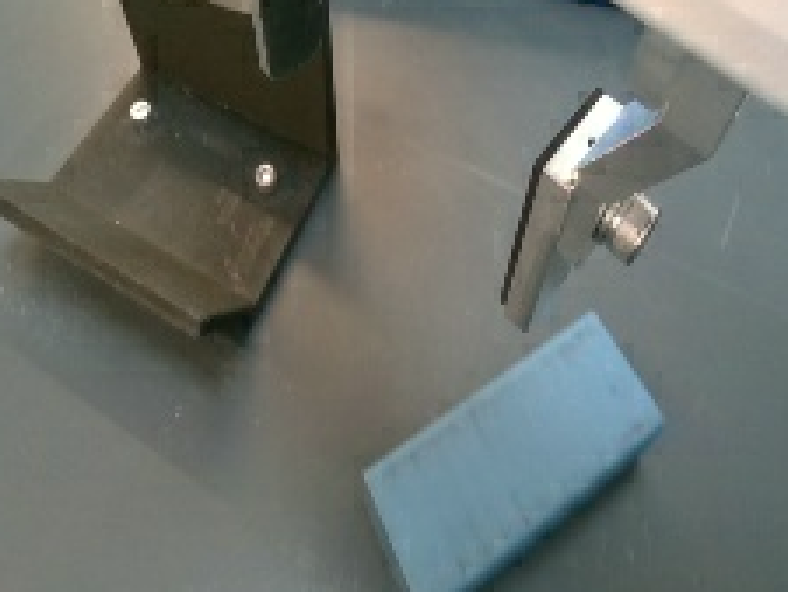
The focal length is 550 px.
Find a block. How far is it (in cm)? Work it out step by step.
Position in the image: (481, 488)
Endpoints: (389, 556), (637, 379)
Apparent size = sqrt((637 - 389)^2 + (556 - 379)^2) = 305 px
Physical size: about 10.0 cm
Depth = focal length * physical size / apparent size = 550 * 10.0 / 305 = 18.0 cm
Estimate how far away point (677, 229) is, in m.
0.256
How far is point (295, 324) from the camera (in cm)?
23.6
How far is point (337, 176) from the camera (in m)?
0.272
